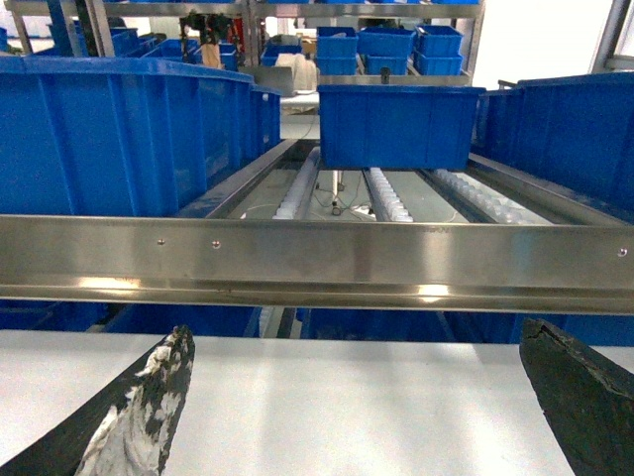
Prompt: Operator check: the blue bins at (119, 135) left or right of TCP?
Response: left

